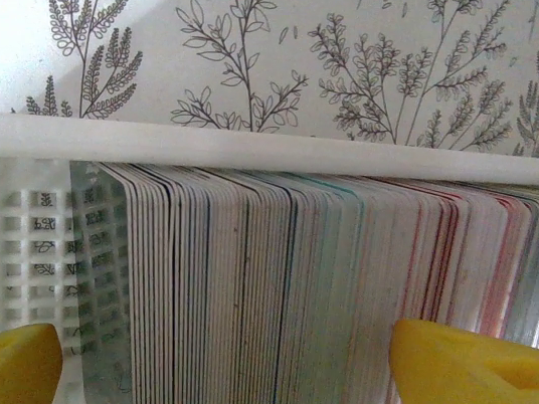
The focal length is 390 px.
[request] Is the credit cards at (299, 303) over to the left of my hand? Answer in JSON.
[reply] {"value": false}
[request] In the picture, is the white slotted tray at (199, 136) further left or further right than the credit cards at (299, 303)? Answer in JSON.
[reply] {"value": "left"}
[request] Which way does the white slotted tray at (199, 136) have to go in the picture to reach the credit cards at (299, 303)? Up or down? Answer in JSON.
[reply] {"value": "down"}
